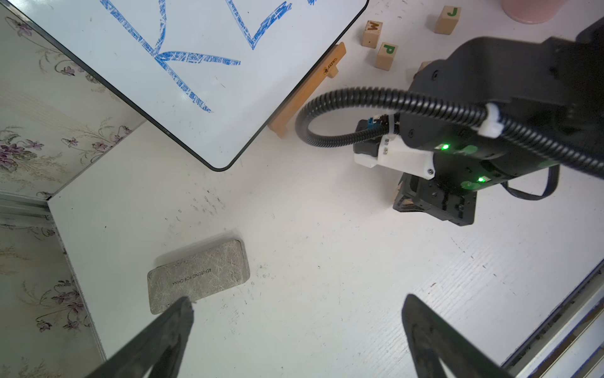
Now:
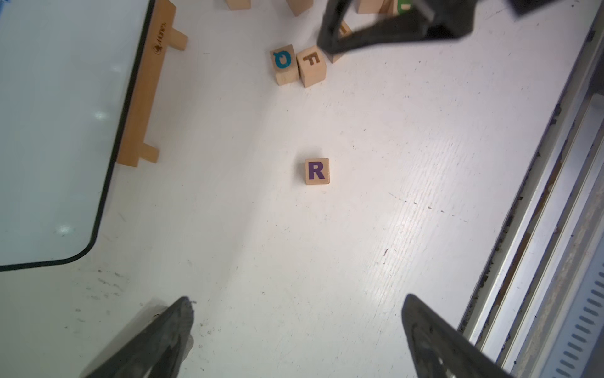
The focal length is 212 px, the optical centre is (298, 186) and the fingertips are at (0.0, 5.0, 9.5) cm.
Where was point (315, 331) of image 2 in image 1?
[349, 320]
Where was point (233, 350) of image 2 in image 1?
[276, 300]
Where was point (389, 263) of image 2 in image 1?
[433, 295]
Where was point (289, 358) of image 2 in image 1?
[318, 331]
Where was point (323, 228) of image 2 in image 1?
[387, 240]
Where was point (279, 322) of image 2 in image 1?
[322, 297]
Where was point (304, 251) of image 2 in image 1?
[365, 250]
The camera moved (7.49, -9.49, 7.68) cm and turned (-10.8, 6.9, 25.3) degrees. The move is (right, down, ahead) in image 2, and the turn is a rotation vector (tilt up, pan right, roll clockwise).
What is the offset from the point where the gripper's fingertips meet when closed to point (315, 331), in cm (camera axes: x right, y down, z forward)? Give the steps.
Same point in image 1: (349, 320)
Lens distortion: small
Corrected for the turn = (349, 320) rotated by (10.8, -6.9, -25.3) degrees = (358, 243)
Shift in y = 243 - 331 = -88 px
Pixels from centre = 243 - 186 = 57 px
Depth = (focal length × move down - pixels from centre × move ahead) / shift = (212 × (-9.49) - 57 × 7.68) / (-88) = (-2011.88 - 437.76) / (-88) = -2449.64 / (-88) = 27.8 cm
Right of the camera ≈ 2.3 cm
Down from the camera ≈ 17.8 cm
Offset = (right, down, depth) - fingertips = (2.3, 17.8, 27.8) - (0.0, 5.0, 9.5) = (2.3, 12.8, 18.3) cm
Between the fingers? no
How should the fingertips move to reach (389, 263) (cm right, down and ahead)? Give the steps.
Same point in image 1: (433, 295)
Lens distortion: small
Corrected for the turn = (433, 295) rotated by (10.8, -6.9, -25.3) degrees = (416, 191)
Shift in y = 191 - 263 = -72 px
Pixels from centre = 191 - 186 = 5 px
Depth = (focal length × move down - pixels from centre × move ahead) / shift = (212 × (-9.49) - 5 × 7.68) / (-72) = (-2011.88 - 38.4) / (-72) = -2050.28 / (-72) = 28.5 cm
Right of the camera ≈ 12.2 cm
Down from the camera ≈ 9.7 cm
Offset = (right, down, depth) - fingertips = (12.2, 9.7, 28.5) - (0.0, 5.0, 9.5) = (12.2, 4.7, 19.0) cm
Between the fingers? no
